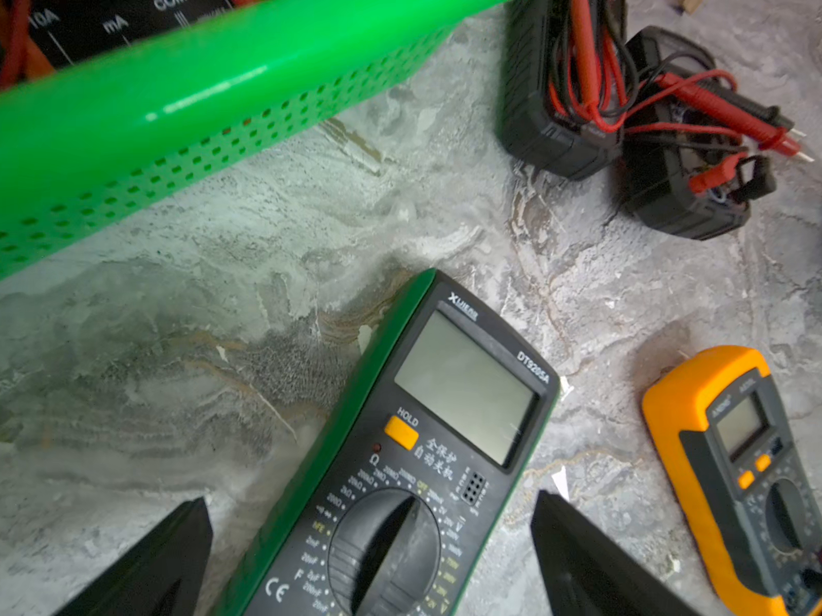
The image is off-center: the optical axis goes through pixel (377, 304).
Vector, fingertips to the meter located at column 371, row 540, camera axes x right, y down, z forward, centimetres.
(0.0, 2.7, 3.2)

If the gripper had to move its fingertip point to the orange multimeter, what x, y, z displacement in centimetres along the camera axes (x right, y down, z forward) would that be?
(17.9, -0.5, 8.5)

